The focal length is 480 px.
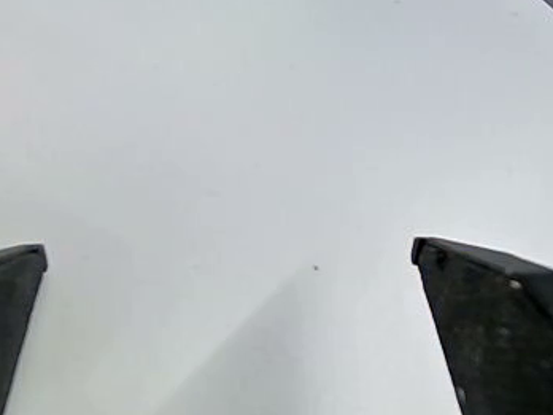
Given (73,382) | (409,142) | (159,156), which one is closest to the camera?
(73,382)

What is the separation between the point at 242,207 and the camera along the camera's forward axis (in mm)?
142

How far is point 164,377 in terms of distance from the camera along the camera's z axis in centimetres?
10.8

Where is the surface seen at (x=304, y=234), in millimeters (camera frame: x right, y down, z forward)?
(8, 8, 147)

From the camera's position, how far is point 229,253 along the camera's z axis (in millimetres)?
132

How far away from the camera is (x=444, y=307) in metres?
0.09

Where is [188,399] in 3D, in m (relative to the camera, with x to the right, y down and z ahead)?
(-0.020, 0.043, 0.108)

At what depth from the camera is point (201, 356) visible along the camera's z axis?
0.11 meters

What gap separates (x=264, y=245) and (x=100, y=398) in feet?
0.19

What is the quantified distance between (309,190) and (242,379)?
6.5cm

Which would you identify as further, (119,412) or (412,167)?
(412,167)

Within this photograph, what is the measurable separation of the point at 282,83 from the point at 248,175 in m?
0.05

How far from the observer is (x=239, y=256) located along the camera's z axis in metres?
0.13

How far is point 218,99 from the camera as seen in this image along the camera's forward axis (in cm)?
16.0

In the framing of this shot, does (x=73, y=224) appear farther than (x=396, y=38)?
No

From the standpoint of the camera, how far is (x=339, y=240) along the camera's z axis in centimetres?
15.1

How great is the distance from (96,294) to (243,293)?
38mm

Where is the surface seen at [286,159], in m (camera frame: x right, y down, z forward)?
(0.003, -0.016, 0.159)

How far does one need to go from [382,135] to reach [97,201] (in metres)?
0.11

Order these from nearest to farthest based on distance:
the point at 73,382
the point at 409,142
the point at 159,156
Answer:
the point at 73,382 < the point at 159,156 < the point at 409,142

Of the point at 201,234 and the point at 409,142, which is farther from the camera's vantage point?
the point at 409,142

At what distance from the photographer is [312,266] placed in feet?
0.46

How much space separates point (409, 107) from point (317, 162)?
65mm
